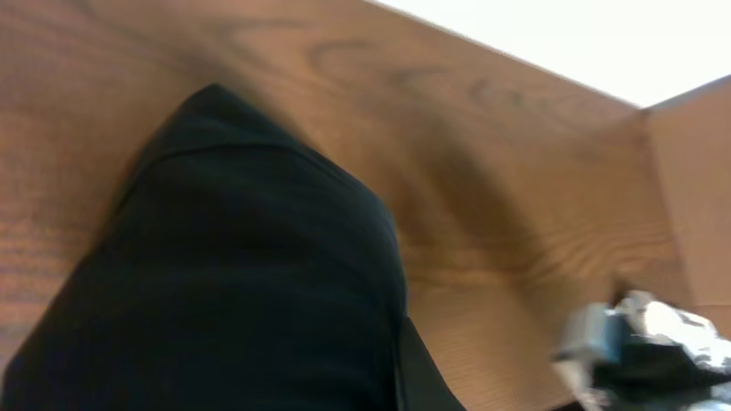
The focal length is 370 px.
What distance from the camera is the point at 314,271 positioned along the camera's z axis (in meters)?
0.262

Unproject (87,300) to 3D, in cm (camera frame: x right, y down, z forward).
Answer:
(-16.5, 5.5, 21.4)

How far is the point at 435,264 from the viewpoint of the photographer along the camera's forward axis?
405mm

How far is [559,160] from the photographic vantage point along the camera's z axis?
589mm

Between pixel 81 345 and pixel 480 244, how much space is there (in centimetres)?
38.5

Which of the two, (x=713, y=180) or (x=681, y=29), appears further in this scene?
(x=713, y=180)

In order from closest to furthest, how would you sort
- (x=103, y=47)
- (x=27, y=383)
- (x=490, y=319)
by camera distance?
1. (x=27, y=383)
2. (x=103, y=47)
3. (x=490, y=319)

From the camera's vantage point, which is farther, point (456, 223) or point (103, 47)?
point (456, 223)

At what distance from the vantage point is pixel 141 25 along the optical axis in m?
0.299

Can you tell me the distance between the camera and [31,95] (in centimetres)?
25.1

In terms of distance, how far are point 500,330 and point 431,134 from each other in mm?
247

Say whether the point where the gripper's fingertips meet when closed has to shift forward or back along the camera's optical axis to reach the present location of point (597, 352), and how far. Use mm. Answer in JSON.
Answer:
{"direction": "forward", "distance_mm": 63}

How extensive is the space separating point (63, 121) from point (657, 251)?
2.942 ft

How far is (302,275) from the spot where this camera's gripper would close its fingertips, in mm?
169

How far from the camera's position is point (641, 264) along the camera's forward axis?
654 millimetres

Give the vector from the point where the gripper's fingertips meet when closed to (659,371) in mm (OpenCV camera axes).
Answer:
(130, 40, 68)

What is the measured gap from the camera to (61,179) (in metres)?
0.249

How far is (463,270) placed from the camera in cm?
42.5

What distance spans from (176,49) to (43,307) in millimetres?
216

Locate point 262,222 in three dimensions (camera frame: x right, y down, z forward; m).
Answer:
(-0.075, 0.011, 0.260)

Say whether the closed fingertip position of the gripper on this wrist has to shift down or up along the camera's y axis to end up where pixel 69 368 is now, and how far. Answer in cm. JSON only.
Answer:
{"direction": "down", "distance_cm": 5.3}

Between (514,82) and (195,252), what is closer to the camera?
(195,252)

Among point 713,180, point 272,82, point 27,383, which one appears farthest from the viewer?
point 713,180

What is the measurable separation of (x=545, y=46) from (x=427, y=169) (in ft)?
1.056

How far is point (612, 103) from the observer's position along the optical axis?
748 mm

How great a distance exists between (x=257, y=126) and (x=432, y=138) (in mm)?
213

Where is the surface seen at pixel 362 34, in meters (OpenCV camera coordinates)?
(-0.007, -0.198, 0.428)
